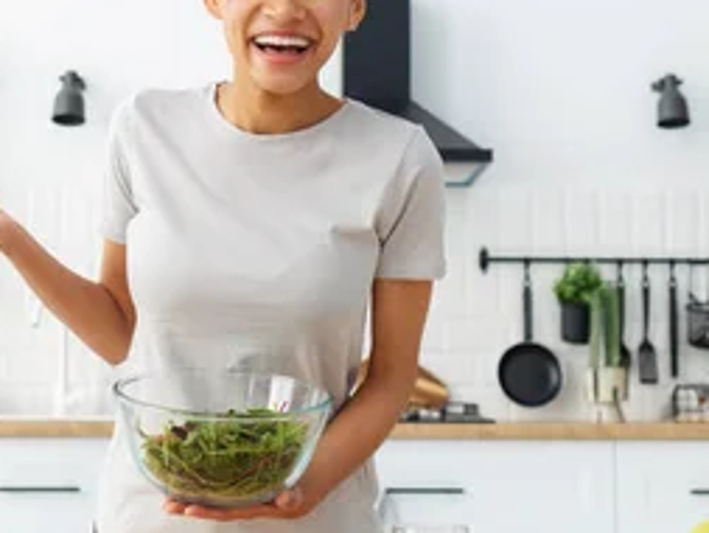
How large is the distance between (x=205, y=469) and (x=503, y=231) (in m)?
3.06

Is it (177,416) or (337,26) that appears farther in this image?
(337,26)

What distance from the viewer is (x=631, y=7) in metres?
4.51

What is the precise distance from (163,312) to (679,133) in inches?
115

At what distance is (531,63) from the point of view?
4.48 m

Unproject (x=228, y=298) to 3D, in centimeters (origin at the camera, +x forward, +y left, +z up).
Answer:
(180, 15, -4)

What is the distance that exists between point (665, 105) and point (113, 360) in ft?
8.85

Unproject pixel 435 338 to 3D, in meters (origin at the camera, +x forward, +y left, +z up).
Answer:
(4.38, -0.23, -0.20)

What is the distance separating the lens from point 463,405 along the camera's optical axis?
166 inches

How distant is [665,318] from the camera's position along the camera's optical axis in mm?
4412

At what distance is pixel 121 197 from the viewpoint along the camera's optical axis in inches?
76.0

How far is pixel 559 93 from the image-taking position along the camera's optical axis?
448cm

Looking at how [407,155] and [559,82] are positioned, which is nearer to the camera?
[407,155]

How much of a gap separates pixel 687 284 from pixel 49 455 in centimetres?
188

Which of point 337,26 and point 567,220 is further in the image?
point 567,220

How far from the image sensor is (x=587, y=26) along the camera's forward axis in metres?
4.50

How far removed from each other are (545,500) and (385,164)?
78.7 inches

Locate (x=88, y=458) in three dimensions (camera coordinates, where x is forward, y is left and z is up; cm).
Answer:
(365, 63, -45)

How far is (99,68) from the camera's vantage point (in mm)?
4420

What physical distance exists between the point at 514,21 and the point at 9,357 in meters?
1.74

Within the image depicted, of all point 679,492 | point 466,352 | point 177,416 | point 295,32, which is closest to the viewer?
point 177,416

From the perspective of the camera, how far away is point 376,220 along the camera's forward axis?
1847 millimetres

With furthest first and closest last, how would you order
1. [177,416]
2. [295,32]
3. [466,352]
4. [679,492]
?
[466,352]
[679,492]
[295,32]
[177,416]
